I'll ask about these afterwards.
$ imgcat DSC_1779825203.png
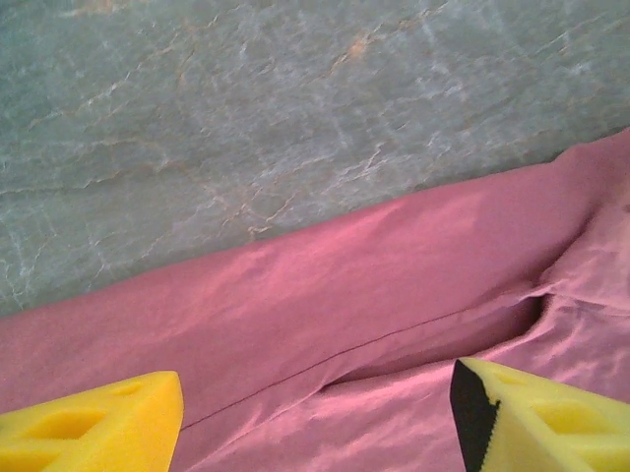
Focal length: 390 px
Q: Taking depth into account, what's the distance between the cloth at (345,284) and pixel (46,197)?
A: The distance is about 0.178 meters.
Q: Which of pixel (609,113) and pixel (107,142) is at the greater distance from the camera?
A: Looks like pixel (609,113).
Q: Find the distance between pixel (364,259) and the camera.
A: I'd say 0.251 meters.
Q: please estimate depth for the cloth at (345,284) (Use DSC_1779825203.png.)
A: The cloth at (345,284) sits about 0.246 meters away.
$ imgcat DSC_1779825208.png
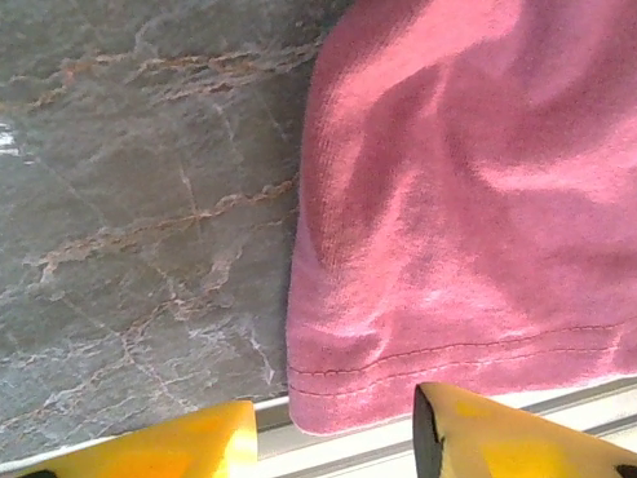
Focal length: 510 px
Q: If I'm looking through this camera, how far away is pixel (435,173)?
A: Estimated at 0.097 meters.
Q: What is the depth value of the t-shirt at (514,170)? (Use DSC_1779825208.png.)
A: Maybe 0.101 meters.
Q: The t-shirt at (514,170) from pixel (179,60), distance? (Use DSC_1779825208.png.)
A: Roughly 0.067 meters in a straight line.
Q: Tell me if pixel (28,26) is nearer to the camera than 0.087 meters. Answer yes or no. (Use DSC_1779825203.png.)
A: No
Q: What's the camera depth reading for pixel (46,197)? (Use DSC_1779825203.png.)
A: Roughly 0.211 meters.
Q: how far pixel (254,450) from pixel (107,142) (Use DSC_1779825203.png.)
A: ~0.199 meters
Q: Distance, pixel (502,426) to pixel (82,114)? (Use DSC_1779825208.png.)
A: Roughly 0.080 meters.
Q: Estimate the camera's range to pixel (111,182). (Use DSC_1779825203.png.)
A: Pixel (111,182) sits about 0.220 meters away.
